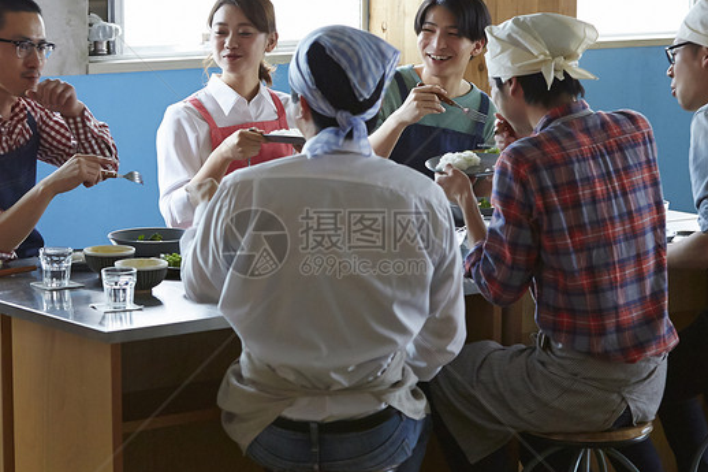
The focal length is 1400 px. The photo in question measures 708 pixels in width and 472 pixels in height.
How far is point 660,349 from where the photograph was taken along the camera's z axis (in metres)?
2.90

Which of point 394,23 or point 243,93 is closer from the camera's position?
point 243,93

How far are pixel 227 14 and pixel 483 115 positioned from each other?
0.81m

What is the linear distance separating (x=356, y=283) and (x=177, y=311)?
18.3 inches

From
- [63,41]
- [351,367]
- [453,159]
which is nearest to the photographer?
[351,367]

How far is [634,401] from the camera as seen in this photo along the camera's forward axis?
288 cm

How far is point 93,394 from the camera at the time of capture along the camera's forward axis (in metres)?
2.77

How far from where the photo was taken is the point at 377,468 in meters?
2.63

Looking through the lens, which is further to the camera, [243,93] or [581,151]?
[243,93]

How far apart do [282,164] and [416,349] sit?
1.59 feet

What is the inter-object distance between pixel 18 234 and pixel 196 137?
2.21ft

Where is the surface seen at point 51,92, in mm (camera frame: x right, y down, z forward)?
(-768, -364, 3544)

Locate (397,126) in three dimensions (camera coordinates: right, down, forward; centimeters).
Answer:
(12, -30, 382)

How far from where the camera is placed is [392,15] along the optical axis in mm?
5298

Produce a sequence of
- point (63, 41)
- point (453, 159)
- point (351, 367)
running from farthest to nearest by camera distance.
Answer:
point (63, 41), point (453, 159), point (351, 367)

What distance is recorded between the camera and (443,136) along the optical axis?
401cm

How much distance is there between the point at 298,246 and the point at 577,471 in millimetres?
1060

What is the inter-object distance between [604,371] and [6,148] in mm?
1559

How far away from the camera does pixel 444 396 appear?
3.05 m

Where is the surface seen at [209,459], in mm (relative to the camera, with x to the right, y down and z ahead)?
(-335, 517, 3245)

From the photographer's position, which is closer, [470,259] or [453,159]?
[470,259]

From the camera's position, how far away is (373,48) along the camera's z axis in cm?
266

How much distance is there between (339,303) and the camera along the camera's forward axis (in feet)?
8.32
